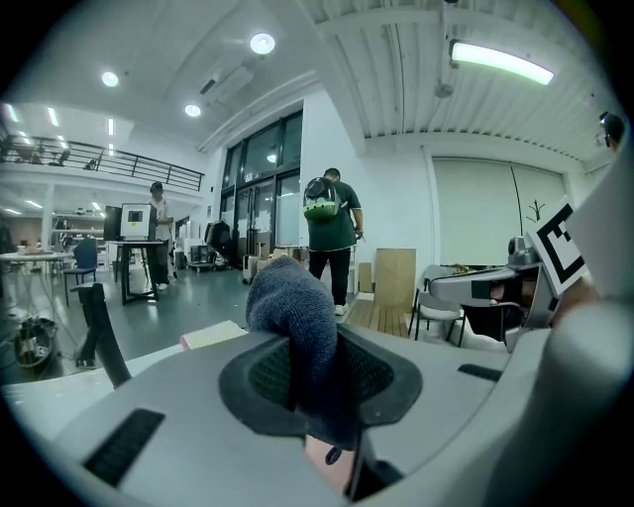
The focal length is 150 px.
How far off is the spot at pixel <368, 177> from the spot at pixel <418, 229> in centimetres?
122

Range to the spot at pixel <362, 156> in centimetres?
243

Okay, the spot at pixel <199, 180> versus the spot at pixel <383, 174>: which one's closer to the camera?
spot at pixel <383, 174>

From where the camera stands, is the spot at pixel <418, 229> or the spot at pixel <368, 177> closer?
spot at pixel <418, 229>

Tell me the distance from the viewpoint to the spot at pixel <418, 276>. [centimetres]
207

